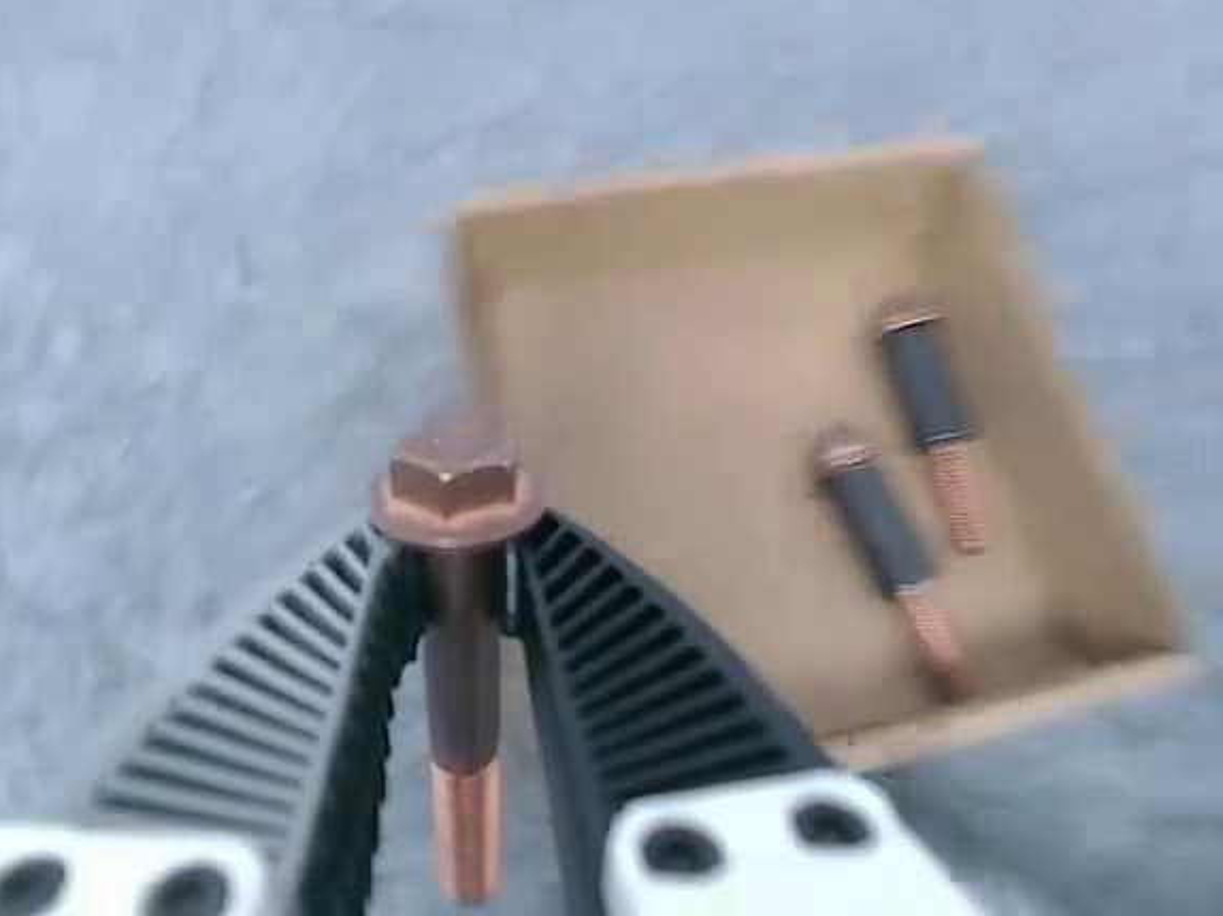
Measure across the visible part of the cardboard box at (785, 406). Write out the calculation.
Real size ≈ 15.0 cm
Edge pixels: (685, 174), (933, 749)
Size in the image = √((933 - 685)² + (749 - 174)²) = 626 px
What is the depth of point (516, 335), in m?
0.28
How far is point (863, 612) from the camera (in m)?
0.25
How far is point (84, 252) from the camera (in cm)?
28.1
